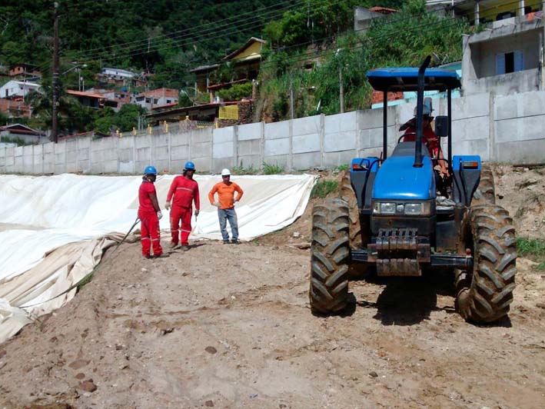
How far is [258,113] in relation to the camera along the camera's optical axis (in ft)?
144

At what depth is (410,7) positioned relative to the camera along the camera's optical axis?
43.4 meters

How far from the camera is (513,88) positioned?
95.2 feet

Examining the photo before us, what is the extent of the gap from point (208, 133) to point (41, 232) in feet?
26.4

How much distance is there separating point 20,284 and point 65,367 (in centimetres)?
591

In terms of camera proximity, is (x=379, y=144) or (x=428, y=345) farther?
(x=379, y=144)

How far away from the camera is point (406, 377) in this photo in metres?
5.86

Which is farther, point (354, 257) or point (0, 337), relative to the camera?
point (0, 337)

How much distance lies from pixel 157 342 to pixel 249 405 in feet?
6.56

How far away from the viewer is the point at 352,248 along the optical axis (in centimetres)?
791

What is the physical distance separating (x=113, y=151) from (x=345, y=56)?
17.2 meters

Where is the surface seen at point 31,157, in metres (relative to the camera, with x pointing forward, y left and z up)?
(32.14, 11.92, 2.34)

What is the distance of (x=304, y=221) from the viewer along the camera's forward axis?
1482 cm

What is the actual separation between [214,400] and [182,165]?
1752 cm

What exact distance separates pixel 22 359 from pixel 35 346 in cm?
47

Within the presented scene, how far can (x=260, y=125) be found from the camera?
19.3m

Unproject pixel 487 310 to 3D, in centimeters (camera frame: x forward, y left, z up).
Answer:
(668, -219, -108)

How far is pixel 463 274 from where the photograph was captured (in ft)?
24.4

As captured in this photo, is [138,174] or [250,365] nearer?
[250,365]

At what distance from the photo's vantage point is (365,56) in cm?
3841

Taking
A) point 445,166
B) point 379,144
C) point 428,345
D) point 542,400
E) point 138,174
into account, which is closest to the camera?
point 542,400

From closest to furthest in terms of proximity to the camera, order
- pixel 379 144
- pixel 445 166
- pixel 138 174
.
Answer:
pixel 445 166 → pixel 379 144 → pixel 138 174

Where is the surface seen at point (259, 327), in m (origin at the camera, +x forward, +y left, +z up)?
(7.35, 0.15, -1.38)
